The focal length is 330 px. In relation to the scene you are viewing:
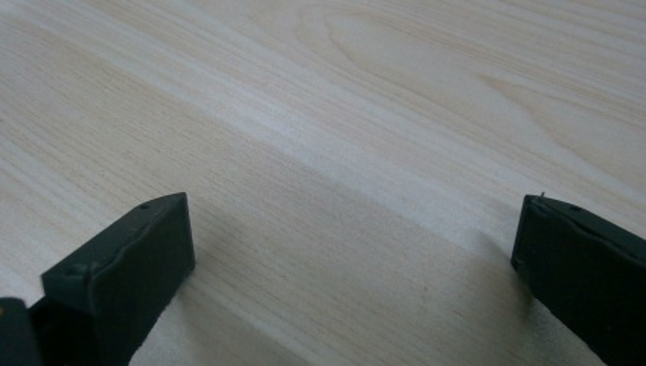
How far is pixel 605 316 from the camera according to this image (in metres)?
0.063

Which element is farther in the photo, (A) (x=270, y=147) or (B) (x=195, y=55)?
(B) (x=195, y=55)

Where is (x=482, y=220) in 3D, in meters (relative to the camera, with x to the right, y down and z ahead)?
(0.050, 0.012, 0.103)

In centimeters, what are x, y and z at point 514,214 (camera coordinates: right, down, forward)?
(6.0, 1.0, 10.3)

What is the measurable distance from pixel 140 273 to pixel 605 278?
0.088 metres

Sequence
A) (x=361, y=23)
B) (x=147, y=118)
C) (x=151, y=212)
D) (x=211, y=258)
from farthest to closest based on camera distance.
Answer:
(x=361, y=23)
(x=147, y=118)
(x=211, y=258)
(x=151, y=212)

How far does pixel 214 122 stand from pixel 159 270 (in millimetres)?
64

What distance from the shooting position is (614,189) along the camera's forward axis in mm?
107

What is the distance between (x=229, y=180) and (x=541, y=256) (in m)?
0.089

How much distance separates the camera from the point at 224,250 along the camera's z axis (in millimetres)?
99

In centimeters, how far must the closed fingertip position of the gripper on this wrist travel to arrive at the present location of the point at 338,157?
1.5

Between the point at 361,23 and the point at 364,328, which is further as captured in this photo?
the point at 361,23

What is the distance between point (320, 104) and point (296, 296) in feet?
0.224

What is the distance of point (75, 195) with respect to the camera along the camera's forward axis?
106 millimetres

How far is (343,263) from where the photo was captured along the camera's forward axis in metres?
0.097

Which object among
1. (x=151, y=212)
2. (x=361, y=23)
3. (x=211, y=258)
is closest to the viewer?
(x=151, y=212)

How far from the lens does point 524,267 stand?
0.088 metres

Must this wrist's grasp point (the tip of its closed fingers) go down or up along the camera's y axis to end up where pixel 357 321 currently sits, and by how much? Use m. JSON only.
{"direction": "down", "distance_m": 0.031}

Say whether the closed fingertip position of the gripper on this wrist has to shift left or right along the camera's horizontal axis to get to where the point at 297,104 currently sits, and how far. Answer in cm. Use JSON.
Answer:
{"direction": "left", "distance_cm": 1.8}

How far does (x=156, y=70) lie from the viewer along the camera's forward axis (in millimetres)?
131

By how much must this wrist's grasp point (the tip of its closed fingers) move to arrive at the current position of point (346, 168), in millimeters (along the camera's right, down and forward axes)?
(-1, -11, -2)

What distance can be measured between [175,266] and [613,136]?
14.7cm

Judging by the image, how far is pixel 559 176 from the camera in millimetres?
109

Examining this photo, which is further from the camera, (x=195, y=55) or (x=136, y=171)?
(x=195, y=55)

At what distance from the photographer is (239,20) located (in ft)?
0.474

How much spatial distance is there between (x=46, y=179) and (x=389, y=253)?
0.114 metres

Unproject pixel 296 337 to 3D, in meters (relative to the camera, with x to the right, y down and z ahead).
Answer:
(-0.007, 0.041, 0.088)
